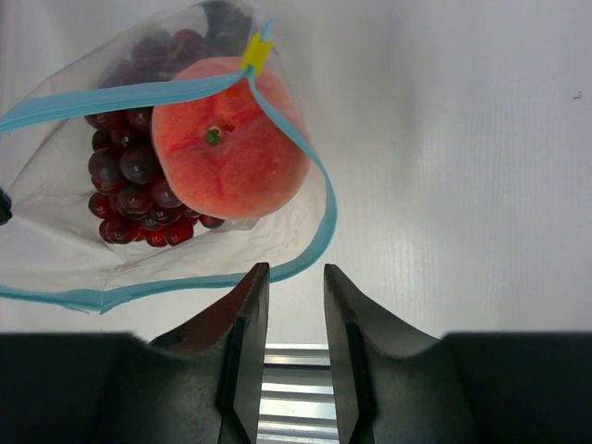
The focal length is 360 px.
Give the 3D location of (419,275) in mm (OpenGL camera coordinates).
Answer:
(96, -39, -290)

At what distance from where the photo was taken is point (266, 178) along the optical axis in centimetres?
16.1

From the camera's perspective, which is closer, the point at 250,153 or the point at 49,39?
the point at 250,153

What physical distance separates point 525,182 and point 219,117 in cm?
21.9

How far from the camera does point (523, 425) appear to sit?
3.0 centimetres

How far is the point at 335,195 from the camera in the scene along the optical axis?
28.7 centimetres

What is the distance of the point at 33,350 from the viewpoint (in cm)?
3.4

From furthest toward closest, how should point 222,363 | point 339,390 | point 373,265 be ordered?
point 373,265 > point 339,390 > point 222,363

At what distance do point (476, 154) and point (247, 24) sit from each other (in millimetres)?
188

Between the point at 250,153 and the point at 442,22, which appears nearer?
the point at 250,153

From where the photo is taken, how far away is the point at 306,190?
0.955 ft

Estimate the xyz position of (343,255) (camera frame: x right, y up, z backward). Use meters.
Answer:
(0.036, -0.025, -0.300)

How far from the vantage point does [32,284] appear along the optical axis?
1.217 feet

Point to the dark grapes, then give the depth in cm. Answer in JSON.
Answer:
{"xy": [134, 190], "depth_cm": 20.3}

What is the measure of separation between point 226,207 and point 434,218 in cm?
17.6

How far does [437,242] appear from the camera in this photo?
0.916ft

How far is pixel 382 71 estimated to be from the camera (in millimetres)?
254

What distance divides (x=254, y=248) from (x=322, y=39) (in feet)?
0.565
